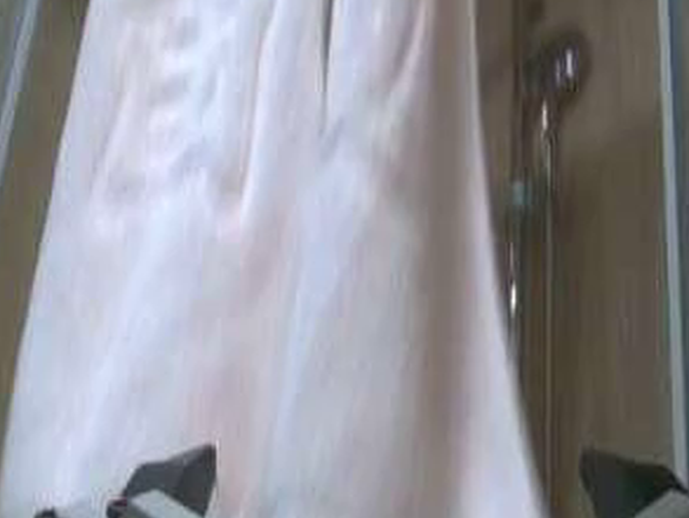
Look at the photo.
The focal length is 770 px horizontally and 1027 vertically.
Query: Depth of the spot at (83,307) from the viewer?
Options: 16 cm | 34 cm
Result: 34 cm
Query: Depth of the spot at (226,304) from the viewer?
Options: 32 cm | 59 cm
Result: 32 cm
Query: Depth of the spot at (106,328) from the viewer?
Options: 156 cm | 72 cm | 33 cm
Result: 33 cm
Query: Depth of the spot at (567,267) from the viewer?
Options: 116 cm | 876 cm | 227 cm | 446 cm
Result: 116 cm
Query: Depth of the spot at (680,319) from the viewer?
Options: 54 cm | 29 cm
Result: 54 cm
